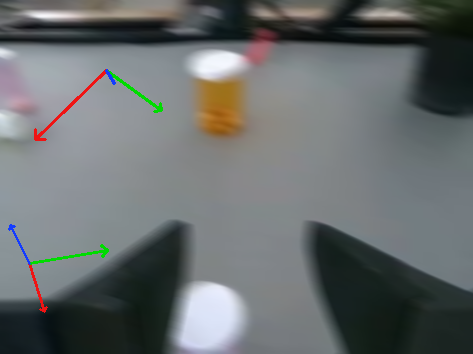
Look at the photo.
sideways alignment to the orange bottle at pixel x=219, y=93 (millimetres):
left 12
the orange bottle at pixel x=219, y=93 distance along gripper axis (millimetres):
185
